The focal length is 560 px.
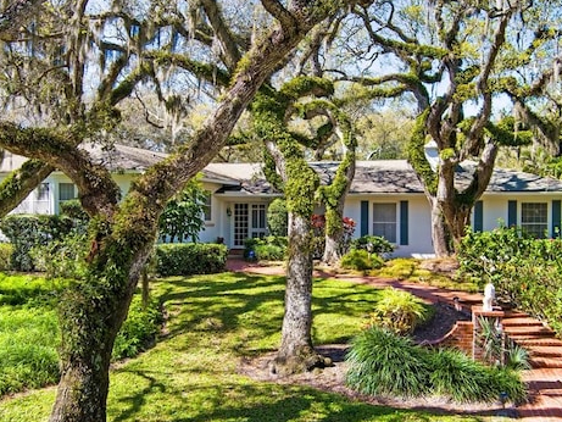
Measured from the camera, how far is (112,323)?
481 cm

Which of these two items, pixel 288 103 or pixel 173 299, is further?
pixel 173 299

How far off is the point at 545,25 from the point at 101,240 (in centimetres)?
1460

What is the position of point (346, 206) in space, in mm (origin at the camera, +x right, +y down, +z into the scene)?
(2513, -160, 21218)

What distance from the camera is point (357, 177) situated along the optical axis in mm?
22487

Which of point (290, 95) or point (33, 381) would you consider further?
point (290, 95)

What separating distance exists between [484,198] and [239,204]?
9.67 m

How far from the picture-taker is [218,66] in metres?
14.8

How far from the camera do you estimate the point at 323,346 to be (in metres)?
9.27

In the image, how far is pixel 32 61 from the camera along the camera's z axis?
1263 cm

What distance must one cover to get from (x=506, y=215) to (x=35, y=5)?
17.1m

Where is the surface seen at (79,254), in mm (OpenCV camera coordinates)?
(-1809, 392, 5114)

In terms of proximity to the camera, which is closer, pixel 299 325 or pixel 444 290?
pixel 299 325

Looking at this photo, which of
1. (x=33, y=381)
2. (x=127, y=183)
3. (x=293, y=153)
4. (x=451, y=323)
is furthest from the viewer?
(x=127, y=183)

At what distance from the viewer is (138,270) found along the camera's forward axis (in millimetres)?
5088

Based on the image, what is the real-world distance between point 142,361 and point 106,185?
4.02 m

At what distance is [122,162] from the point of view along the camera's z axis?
1777 centimetres

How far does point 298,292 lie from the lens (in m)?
7.98

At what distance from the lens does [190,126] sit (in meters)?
29.7

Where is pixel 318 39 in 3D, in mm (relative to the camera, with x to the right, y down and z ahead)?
(1014, -4560, 14978)

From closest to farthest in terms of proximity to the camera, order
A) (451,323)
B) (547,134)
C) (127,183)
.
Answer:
(451,323)
(547,134)
(127,183)

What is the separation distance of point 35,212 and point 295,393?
15603 millimetres

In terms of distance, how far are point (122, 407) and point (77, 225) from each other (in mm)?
11553
